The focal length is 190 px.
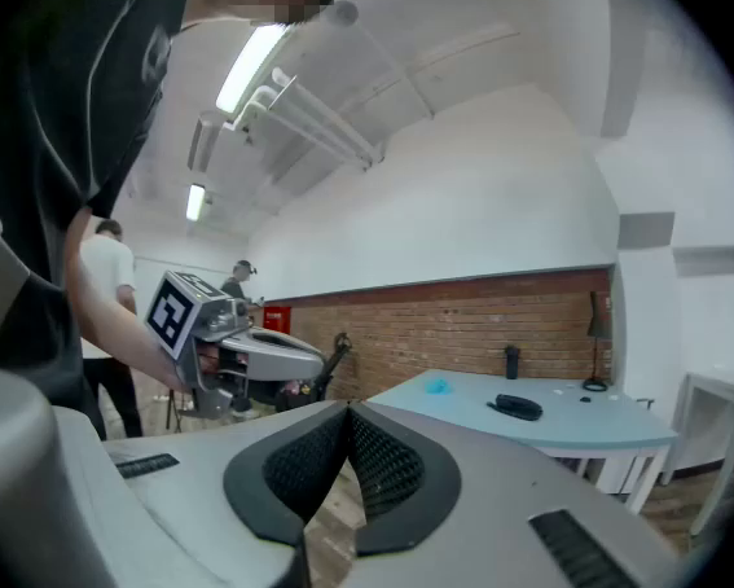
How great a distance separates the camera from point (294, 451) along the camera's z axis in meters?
0.063

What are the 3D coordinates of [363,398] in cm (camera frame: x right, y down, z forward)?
(-2.9, 103.9, 180.4)

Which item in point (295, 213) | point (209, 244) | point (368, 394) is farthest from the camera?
point (209, 244)

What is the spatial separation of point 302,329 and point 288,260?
41.70 inches

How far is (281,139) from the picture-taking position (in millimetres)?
1800

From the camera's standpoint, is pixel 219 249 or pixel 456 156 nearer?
pixel 456 156

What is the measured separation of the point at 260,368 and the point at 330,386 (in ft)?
7.309

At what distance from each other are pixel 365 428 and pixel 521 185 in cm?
164.1

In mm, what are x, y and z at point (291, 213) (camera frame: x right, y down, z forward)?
(-1214, -1340, 2950)

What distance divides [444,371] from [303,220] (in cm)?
256.5

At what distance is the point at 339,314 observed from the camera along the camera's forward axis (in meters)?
2.147

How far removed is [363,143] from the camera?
1695 millimetres

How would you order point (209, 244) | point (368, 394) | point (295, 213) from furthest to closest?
point (209, 244) > point (295, 213) > point (368, 394)

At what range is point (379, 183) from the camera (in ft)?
6.055

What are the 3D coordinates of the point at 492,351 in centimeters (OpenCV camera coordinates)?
(86.5, 38.6, 119.6)

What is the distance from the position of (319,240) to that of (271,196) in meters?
1.403

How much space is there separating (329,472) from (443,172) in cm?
185.7

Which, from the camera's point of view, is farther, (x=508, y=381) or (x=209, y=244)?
(x=209, y=244)

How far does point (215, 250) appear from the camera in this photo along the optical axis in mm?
3396

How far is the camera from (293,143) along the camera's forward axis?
6.197 ft

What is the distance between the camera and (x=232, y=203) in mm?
2739

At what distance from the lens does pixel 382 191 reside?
5.942 ft
